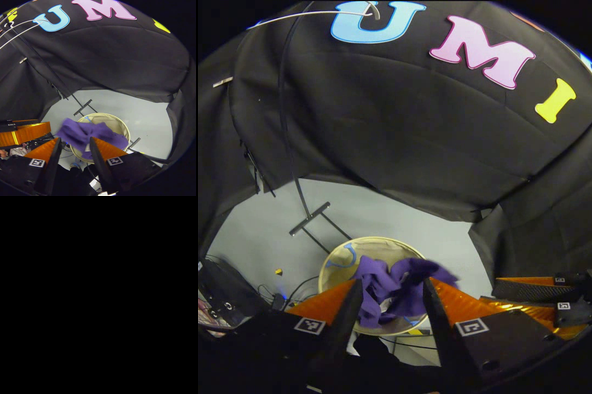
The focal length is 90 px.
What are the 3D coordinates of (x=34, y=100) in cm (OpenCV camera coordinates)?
(-76.3, 3.3, 85.5)

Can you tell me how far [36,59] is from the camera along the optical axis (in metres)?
0.667

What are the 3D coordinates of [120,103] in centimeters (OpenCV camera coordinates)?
(21.9, 6.0, 79.8)

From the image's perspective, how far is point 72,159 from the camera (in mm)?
560

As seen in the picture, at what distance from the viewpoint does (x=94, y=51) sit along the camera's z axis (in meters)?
0.569

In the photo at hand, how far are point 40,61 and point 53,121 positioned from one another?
821mm

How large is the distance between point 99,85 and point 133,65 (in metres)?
0.467

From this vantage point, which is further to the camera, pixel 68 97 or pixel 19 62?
pixel 68 97

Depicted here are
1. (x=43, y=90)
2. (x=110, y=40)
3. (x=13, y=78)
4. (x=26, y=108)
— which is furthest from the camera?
(x=43, y=90)

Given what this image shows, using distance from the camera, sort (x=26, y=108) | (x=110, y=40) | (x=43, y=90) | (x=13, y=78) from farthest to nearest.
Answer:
(x=43, y=90)
(x=26, y=108)
(x=13, y=78)
(x=110, y=40)

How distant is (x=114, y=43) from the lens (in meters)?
0.471

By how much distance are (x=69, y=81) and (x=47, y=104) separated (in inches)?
19.73

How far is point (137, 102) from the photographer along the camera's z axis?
2.455 feet

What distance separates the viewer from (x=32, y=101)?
835mm

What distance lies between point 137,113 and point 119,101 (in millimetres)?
215

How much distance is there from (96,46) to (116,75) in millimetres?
331

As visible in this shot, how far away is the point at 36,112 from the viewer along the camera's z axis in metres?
0.897

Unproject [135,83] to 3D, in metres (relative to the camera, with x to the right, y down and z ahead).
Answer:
(0.365, -0.153, 0.752)

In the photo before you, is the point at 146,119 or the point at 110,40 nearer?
the point at 110,40

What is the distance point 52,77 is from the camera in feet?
2.925

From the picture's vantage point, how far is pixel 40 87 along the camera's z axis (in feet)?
2.965

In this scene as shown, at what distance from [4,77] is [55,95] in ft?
2.553

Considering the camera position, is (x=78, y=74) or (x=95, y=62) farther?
(x=78, y=74)
